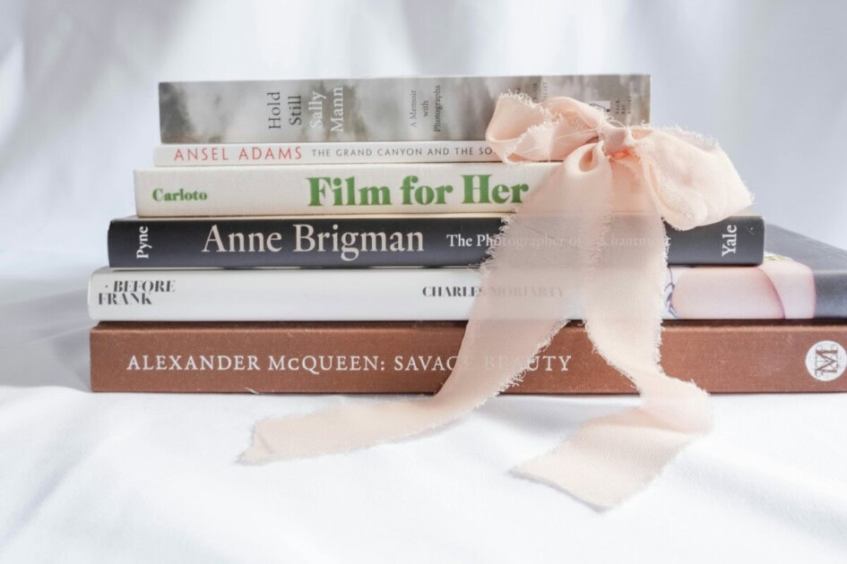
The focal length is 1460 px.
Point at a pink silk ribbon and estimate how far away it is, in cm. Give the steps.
Location: (557, 280)
Edge pixels: (306, 456), (690, 133)
Size in the image = sqrt((690 - 306)**2 + (456 - 133)**2) = 502 px
Actual size ~ 22.7 cm
Depth = focal length * actual size / size in the image = 1460 * 22.7 / 502 = 66.0 cm
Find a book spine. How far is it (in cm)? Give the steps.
Location: (406, 293)
Edge pixels: (89, 298), (842, 287)
Size in the image = sqrt((842 - 89)**2 + (298 - 287)**2) = 753 px
Actual size ~ 34.8 cm
Depth = focal length * actual size / size in the image = 1460 * 34.8 / 753 = 67.5 cm
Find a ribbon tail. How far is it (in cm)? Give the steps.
Location: (488, 330)
Edge pixels: (249, 462), (609, 183)
Size in the image = sqrt((609 - 249)**2 + (462 - 183)**2) = 455 px
Actual size ~ 20.7 cm
Depth = focal length * actual size / size in the image = 1460 * 20.7 / 455 = 66.4 cm
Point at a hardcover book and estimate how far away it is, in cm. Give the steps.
Location: (373, 241)
Edge pixels: (108, 241), (763, 241)
Size in the image = 763 - 108 = 655 px
Actual size ~ 30.2 cm
Depth = focal length * actual size / size in the image = 1460 * 30.2 / 655 = 67.3 cm
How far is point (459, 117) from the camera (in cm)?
69.1
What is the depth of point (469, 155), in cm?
69.0
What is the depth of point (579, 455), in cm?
61.9
